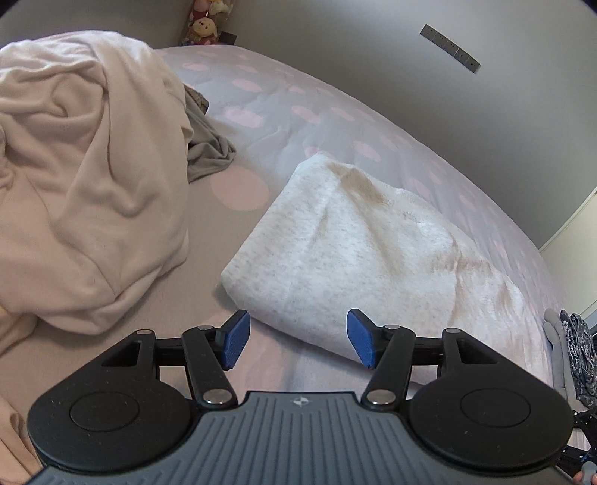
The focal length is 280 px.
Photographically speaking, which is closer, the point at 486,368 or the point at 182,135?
the point at 486,368

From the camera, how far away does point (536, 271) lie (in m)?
0.726

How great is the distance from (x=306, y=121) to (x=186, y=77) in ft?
0.886

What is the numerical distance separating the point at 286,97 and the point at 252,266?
0.525 m

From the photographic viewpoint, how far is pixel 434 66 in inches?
51.63

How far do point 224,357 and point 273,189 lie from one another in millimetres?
256

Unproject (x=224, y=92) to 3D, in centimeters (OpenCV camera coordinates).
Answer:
(-14.7, -30.0, 45.9)

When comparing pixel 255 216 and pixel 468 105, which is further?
pixel 468 105

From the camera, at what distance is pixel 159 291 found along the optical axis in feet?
0.617

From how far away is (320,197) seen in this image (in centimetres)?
26.5

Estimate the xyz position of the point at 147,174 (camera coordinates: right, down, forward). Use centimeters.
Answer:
(-11.2, -5.4, 17.6)

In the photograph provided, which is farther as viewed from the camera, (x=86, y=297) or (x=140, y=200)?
(x=140, y=200)

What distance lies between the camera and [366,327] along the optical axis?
0.108 metres

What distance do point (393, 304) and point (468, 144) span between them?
6.055ft

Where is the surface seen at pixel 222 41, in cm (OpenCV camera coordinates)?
(-55.7, -147.8, 152.4)

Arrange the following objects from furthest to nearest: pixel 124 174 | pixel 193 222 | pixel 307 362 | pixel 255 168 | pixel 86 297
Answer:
pixel 255 168, pixel 193 222, pixel 307 362, pixel 124 174, pixel 86 297

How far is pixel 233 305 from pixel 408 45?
1832 millimetres

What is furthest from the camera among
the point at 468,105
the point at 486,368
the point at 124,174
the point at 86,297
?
the point at 468,105

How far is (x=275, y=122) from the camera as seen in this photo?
45.2 cm

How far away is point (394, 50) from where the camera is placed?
4.355 feet

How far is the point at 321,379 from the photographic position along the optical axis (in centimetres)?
19.1

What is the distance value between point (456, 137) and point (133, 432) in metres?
2.004

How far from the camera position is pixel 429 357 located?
87 mm
